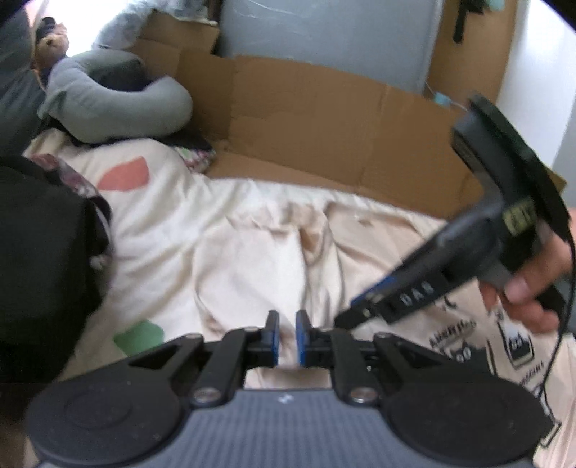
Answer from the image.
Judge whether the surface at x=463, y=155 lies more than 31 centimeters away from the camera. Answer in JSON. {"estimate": false}
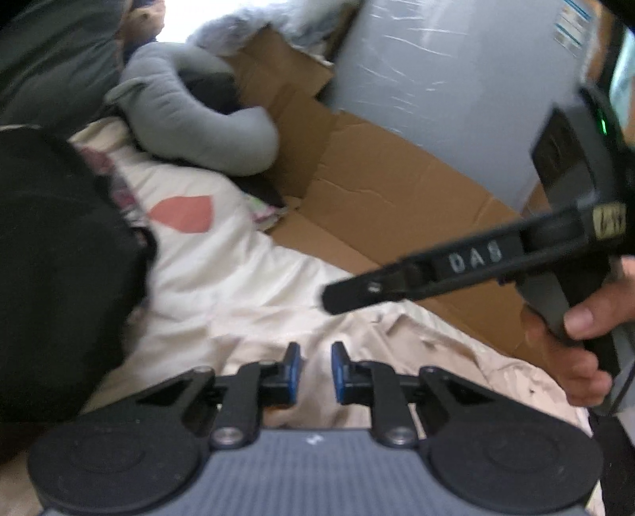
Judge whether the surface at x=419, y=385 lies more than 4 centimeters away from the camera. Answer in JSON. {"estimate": true}
